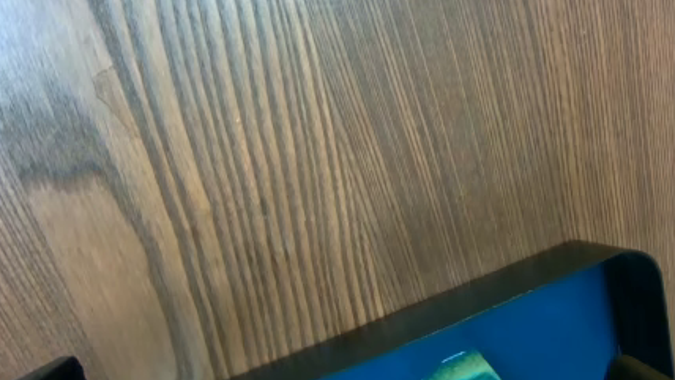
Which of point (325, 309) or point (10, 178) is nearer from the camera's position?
point (10, 178)

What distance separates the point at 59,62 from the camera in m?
0.232

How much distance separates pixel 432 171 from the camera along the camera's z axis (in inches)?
10.84

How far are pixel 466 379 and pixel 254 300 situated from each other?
4.82 inches

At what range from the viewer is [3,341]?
0.252 meters

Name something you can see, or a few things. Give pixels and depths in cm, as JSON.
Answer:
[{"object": "blue tray", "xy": [582, 314], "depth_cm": 30.7}]

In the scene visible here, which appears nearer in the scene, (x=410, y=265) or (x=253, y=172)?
(x=253, y=172)

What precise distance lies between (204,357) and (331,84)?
158mm

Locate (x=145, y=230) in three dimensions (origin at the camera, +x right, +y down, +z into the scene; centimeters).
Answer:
(-9.5, 2.0, 25.4)

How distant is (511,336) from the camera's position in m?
0.301

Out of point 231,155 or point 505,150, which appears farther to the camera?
point 505,150

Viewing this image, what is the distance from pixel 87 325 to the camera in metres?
0.257

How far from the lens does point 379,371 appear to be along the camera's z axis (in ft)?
0.942

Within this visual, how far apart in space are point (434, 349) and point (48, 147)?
0.739 feet

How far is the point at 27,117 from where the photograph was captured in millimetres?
234

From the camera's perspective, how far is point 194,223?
0.257 metres

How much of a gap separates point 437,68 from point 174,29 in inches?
5.12

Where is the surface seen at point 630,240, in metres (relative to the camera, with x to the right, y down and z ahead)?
(0.180, 0.031, 0.309)
